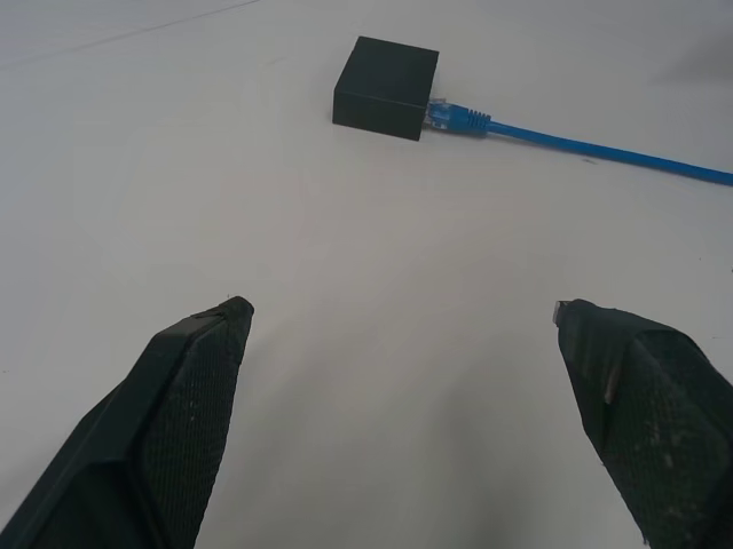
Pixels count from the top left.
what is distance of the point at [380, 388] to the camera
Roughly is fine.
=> Looks like 5 inches.
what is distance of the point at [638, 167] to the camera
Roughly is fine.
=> Looks like 8 inches.
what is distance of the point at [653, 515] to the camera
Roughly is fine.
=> Looks like 3 inches.
